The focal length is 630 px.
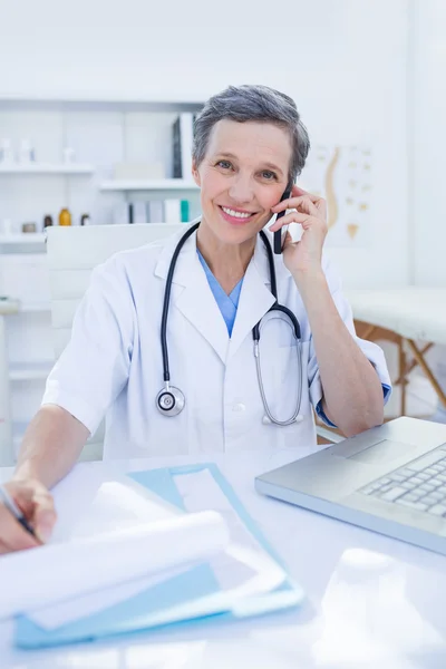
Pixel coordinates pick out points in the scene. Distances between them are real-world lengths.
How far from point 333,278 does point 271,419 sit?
1.15 ft

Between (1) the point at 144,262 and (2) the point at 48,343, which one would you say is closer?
(1) the point at 144,262

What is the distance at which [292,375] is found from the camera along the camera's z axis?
1.25 meters

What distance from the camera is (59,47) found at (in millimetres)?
3277

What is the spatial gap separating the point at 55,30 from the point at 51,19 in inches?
2.1

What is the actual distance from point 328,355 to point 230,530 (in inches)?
22.0

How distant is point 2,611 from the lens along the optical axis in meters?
0.48

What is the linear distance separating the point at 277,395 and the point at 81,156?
2462mm

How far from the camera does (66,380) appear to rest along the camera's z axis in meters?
1.02

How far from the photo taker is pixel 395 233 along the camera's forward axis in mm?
3852

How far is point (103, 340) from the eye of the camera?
3.74ft

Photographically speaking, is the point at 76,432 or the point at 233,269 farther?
the point at 233,269

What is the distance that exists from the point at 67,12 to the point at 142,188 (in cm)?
99

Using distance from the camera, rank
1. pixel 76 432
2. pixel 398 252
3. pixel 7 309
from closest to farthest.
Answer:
pixel 76 432
pixel 7 309
pixel 398 252

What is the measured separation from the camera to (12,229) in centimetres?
322

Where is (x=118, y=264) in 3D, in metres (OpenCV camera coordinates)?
(-0.21, -0.14, 1.27)

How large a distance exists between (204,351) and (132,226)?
1.66ft

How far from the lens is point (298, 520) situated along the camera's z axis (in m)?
0.68

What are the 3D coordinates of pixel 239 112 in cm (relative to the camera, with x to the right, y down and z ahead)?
(3, -42, 119)

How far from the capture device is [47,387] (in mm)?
1005

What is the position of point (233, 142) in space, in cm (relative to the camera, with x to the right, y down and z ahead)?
(2, -37, 120)

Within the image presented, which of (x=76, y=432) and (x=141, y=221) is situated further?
(x=141, y=221)

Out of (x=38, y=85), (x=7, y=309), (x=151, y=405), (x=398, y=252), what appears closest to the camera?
(x=151, y=405)
